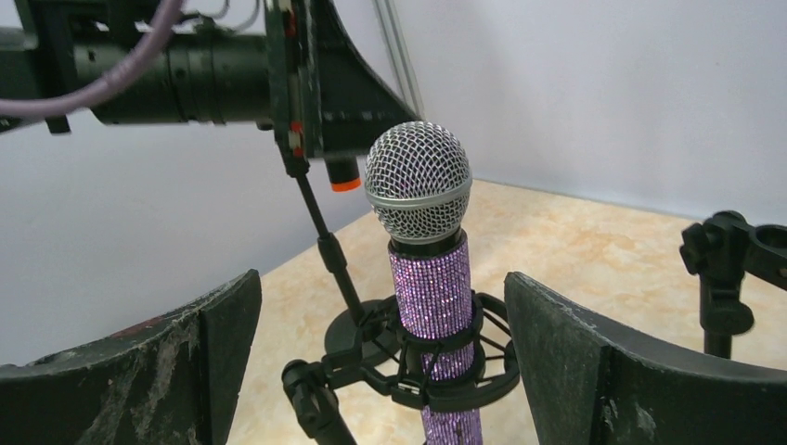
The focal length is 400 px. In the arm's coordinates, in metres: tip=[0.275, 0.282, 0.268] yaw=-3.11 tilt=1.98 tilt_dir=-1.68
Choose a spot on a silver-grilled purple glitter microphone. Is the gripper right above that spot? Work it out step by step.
Silver-grilled purple glitter microphone: pixel (419, 176)
Where the gripper would land: below the image
Error right in the image: about 0.023 m
Error up in the image: about 0.038 m
Image right, in the arm's axes = (cos(yaw), sin(yaw)) = (cos(-3.11), sin(-3.11)) = (-1.000, -0.032)
Image up, in the arm's axes = (-sin(yaw), cos(yaw)) = (0.032, -1.000)
Move = error right * image right + error up * image up = 0.023 * (-1.000, -0.032) + 0.038 * (0.032, -1.000) = (-0.022, -0.039) m
New position = tip + move = (0.275, 0.282) + (-0.022, -0.039) = (0.253, 0.243) m
Length of the move = sqrt((-0.022)^2 + (-0.039)^2) = 0.045 m
Lined up (within 0.02 m)? 0.045 >= 0.02, so no
